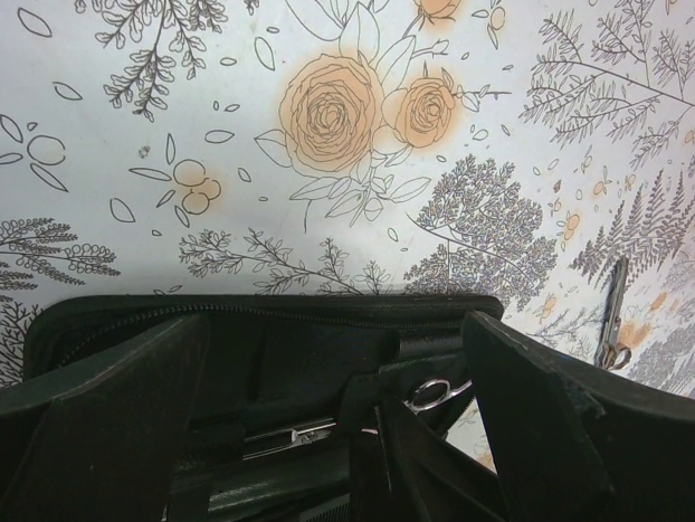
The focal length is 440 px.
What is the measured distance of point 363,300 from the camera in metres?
0.190

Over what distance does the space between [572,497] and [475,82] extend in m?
0.148

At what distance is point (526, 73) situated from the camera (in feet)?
0.612

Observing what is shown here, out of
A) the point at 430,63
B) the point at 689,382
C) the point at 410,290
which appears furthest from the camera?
the point at 689,382

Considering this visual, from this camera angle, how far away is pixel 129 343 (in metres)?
0.108

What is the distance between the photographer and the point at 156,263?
14.0 cm

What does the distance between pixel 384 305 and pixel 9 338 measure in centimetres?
13.5

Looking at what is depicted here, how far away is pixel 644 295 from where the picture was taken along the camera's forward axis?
1.222 ft

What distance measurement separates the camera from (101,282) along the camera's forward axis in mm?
134

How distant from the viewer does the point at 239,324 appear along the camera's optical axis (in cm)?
15.8

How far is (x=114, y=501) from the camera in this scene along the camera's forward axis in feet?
0.288

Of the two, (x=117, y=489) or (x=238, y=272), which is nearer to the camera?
(x=117, y=489)

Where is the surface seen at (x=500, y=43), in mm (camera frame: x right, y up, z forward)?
(60, 85, 172)

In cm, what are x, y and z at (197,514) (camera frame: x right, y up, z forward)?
(-6.6, -11.1, 18.8)

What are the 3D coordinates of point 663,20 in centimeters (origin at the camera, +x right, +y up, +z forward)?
(15.5, 11.8, 21.8)

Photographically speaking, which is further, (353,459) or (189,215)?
(353,459)

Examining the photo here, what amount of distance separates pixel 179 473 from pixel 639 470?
0.164 metres

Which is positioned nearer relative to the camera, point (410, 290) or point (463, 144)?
point (463, 144)

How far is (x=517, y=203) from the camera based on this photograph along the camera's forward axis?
224mm

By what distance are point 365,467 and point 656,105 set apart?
25.3cm

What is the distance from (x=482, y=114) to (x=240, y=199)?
10.8cm

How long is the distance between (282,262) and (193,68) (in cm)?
7.2

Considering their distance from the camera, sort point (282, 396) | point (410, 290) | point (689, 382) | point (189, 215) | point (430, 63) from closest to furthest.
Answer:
point (189, 215)
point (430, 63)
point (282, 396)
point (410, 290)
point (689, 382)
